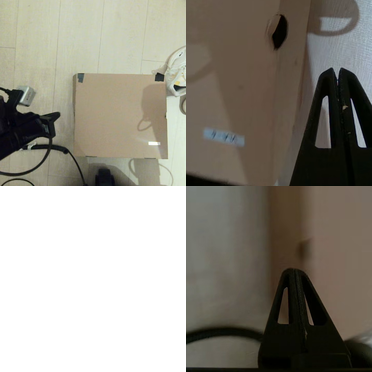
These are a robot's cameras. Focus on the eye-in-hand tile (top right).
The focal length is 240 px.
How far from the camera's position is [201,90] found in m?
0.203

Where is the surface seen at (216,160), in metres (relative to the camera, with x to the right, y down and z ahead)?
(-0.056, 0.062, 0.232)

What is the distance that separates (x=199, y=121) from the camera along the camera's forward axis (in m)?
0.217

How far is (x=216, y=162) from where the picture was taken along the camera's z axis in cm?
23.3

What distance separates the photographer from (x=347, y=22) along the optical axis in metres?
0.290

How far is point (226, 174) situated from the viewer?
0.235 m

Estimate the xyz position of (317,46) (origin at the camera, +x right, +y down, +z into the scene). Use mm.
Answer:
(53, -64, 321)

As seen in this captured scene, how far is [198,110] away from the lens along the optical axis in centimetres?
21.2

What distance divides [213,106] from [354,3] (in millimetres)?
200

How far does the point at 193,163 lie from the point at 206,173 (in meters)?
0.015

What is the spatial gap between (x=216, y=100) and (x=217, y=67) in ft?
0.092

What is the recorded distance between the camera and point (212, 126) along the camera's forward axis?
8.56 inches

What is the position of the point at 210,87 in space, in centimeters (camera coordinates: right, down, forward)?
(-5.3, -0.5, 20.0)

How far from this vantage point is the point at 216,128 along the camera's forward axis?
0.716 feet

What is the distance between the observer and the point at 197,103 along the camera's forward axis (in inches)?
8.22
